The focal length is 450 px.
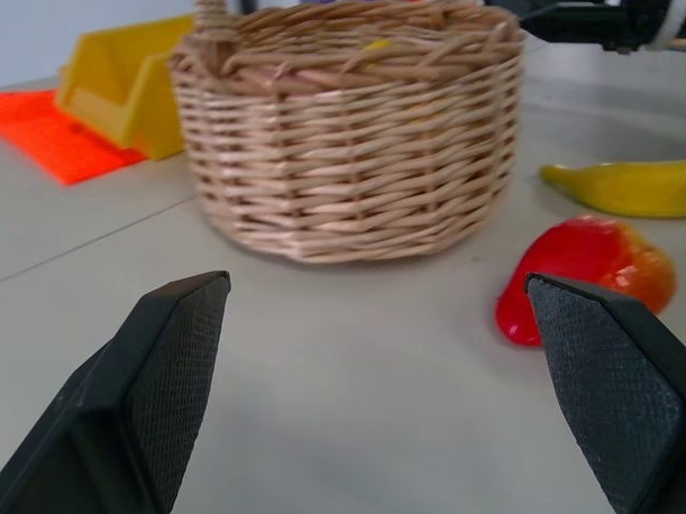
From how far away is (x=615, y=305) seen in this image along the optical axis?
75mm

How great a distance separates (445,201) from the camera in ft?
0.728

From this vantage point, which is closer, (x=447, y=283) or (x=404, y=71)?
(x=404, y=71)

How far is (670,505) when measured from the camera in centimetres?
6.2

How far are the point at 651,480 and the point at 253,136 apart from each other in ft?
0.606

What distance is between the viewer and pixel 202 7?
7.12 inches

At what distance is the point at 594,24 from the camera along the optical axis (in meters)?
0.359

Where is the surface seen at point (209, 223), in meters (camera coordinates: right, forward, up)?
(-0.085, 0.282, 0.021)

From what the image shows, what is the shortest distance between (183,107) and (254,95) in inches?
2.02

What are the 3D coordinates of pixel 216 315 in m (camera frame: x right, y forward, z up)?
(-0.027, 0.094, -0.012)

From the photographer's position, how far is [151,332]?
2.67 inches

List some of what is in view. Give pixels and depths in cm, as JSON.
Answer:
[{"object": "basket", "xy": [349, 130], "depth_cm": 19.6}]

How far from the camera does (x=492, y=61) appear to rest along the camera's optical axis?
0.196 metres

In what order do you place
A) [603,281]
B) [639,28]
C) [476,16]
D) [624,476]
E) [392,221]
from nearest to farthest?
[624,476], [603,281], [392,221], [476,16], [639,28]

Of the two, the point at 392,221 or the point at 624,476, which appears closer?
the point at 624,476

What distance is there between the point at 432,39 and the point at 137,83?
0.213 meters

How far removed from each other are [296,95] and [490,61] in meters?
0.086

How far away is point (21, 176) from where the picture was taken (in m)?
0.344
